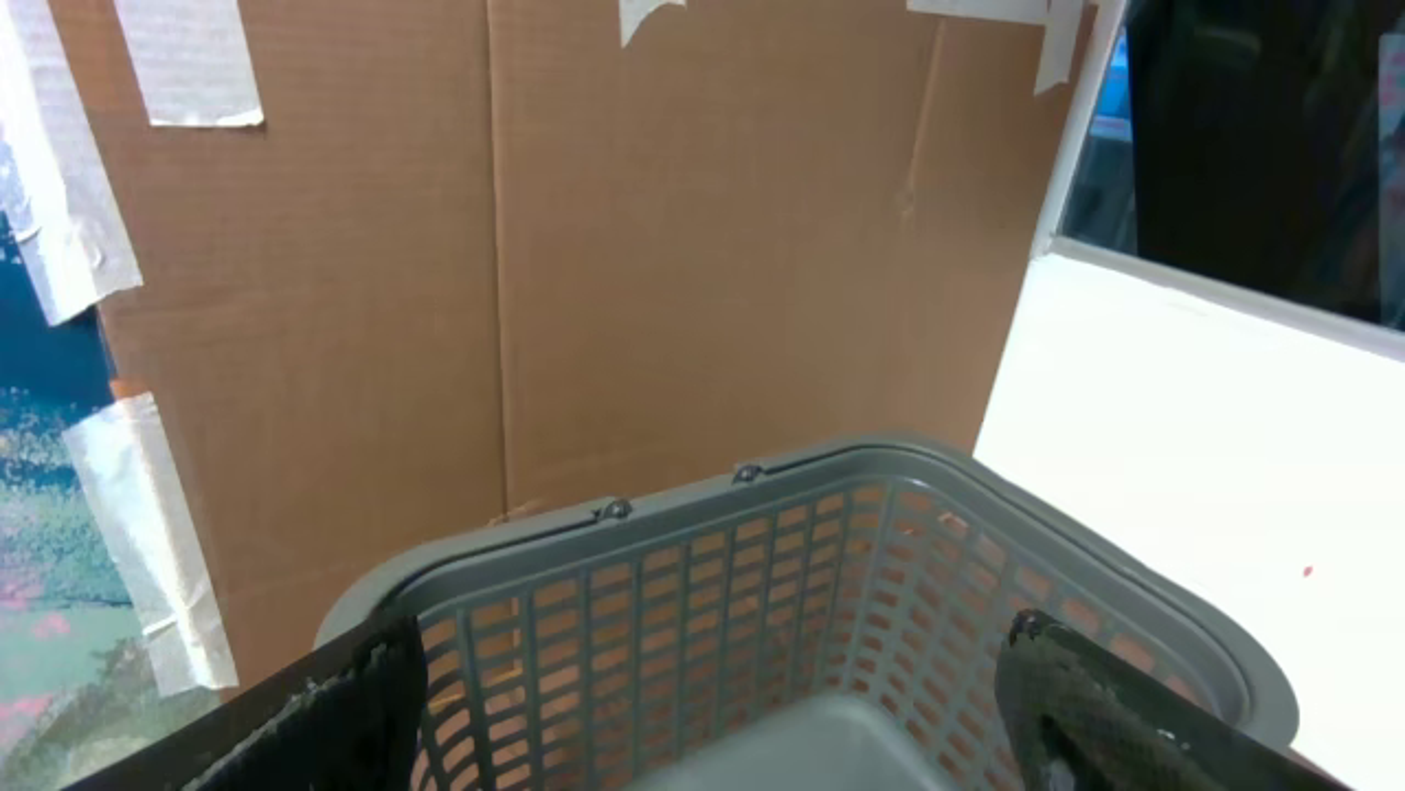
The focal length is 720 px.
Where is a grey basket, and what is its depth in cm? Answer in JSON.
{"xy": [830, 572], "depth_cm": 54.3}
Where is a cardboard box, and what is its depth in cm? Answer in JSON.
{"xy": [567, 266], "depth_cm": 48.4}
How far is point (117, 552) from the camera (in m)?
0.416
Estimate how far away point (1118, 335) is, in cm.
73.8
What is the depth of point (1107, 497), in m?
0.771
